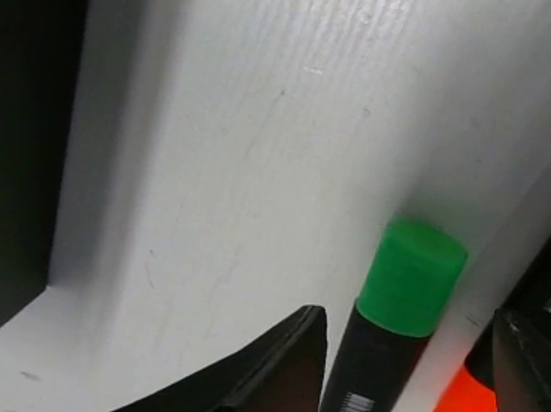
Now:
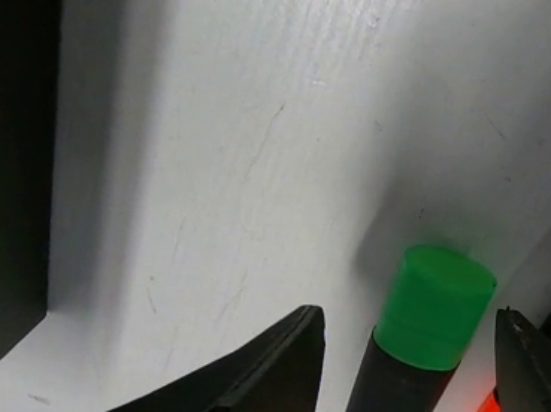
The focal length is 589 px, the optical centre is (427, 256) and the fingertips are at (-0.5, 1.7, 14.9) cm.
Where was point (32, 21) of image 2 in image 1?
[63, 9]
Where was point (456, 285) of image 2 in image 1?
[432, 257]
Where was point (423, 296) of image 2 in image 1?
[402, 267]
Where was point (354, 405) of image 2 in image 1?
[336, 372]
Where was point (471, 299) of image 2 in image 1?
[445, 270]
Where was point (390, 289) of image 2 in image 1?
[372, 260]
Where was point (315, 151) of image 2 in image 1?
[310, 133]
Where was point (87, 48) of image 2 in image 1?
[108, 36]
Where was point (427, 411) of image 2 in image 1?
[404, 378]
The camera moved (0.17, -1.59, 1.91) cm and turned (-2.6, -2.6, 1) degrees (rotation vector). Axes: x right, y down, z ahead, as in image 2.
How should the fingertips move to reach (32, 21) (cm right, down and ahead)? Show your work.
Match in image 1: (63, 9)
Lens distortion: small
Without the rotation = (63, 9) rotated by (2.6, 2.6, -1) degrees = (88, -10)
Shift in x = 88 − 32 = 56 px
Pixels from centre = 88 − 427 = -339 px
Depth = (focal length × move right − pixels from centre × move ahead) ÷ shift = (589 × 0.17 − (-339) × 1.91) ÷ 56 = (100.13 − (-647.49)) ÷ 56 = 747.62 ÷ 56 = 13.4 cm
Right of the camera ≈ -9.2 cm
Down from the camera ≈ -5.4 cm
From the fingertips = (right, down, depth) − fingertips = (-9.2, -5.4, 13.4) − (-0.5, 1.7, 14.9) = (-8.7, -7.1, -1.5) cm
Is that point where the fingertips would close? no
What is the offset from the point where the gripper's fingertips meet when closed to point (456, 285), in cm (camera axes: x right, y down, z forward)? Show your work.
Match in image 1: (432, 257)
Lens distortion: small
Without the rotation = (432, 257) rotated by (2.6, 2.6, -1) degrees = (459, 230)
Shift in y = 230 − 285 = -55 px
Pixels from centre = 230 − 256 = -26 px
Depth = (focal length × move down − pixels from centre × move ahead) ÷ shift = (589 × (-1.59) − (-26) × 1.91) ÷ (-55) = (-936.51 − (-49.66)) ÷ (-55) = -886.85 ÷ (-55) = 16.1 cm
Right of the camera = (x − centre x) × depth ÷ focal length = (456 − 427) × 16.1 ÷ 589 = 0.8 cm
Down from the camera = (y − centre y) × depth ÷ focal length = (285 − 256) × 16.1 ÷ 589 = 0.8 cm
From the fingertips = (right, down, depth) − fingertips = (0.8, 0.8, 16.1) − (-0.5, 1.7, 14.9) = (1.3, -0.9, 1.2) cm
Is that point where the fingertips would close? maybe
